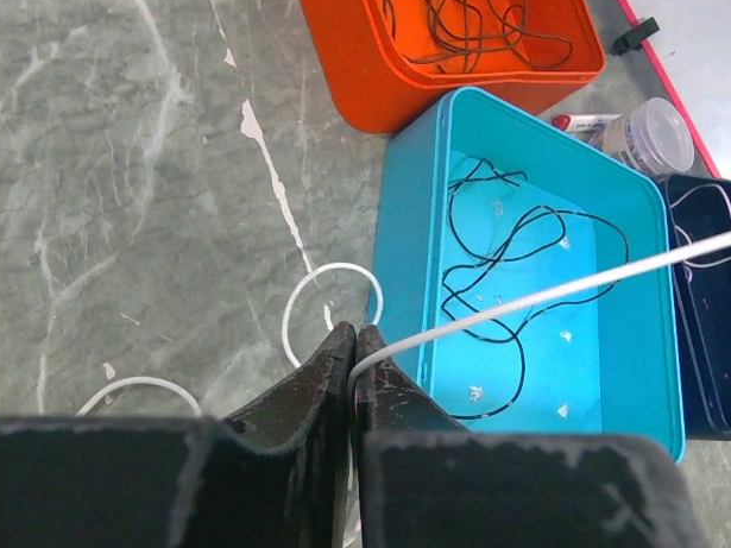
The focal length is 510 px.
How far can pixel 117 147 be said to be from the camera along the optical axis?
230 mm

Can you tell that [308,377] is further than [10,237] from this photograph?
No

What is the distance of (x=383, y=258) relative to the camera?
273 mm

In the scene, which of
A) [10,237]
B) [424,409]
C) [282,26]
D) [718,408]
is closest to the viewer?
[424,409]

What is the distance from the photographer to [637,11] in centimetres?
42.9

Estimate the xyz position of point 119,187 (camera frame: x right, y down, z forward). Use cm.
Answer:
(-10.8, -3.8, 22.6)

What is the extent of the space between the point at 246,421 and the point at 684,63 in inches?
19.65

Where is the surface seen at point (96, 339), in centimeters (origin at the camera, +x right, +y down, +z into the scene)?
(-10.8, 2.6, 20.9)

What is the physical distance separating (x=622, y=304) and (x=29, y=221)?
34.1 centimetres

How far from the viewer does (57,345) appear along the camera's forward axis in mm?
202

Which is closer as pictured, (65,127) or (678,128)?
(65,127)

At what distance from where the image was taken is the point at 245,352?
0.24 m

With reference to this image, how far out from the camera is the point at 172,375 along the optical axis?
8.65 inches

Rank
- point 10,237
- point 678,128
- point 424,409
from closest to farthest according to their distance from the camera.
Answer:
point 424,409, point 10,237, point 678,128

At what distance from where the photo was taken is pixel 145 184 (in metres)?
0.23

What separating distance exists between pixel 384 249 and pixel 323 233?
3.3cm

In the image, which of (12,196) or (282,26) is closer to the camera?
(12,196)

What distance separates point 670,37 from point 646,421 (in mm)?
327

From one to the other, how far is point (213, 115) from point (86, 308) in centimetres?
11.0

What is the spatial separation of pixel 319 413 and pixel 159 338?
0.520 feet

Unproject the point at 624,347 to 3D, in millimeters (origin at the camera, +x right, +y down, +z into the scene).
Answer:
(173, 49, 336)

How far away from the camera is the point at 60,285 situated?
0.21 metres

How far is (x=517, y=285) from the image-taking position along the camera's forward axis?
1.081 feet
